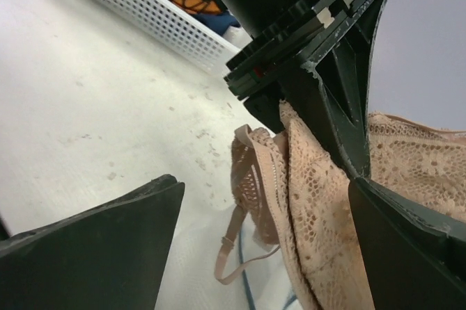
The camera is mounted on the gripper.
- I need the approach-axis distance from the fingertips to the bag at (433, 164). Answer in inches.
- 0.7 in forward.
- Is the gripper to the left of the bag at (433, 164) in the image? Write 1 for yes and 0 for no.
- 1
